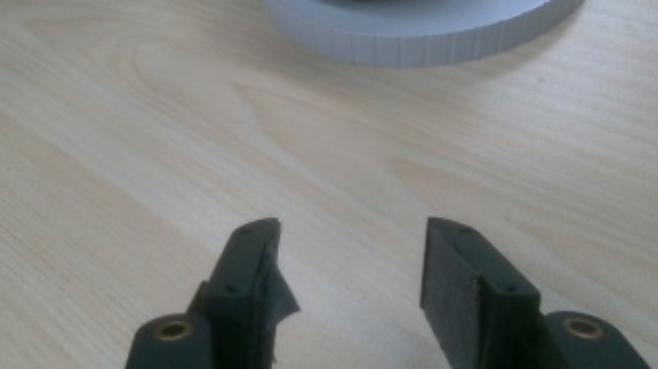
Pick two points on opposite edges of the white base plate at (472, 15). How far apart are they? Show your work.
True size ≈ 12.4 cm
Opposite edges: (275, 21), (559, 21)
Apparent size = 559 − 275 = 284 px
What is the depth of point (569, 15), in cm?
19.0
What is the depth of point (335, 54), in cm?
19.9
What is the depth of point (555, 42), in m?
0.18
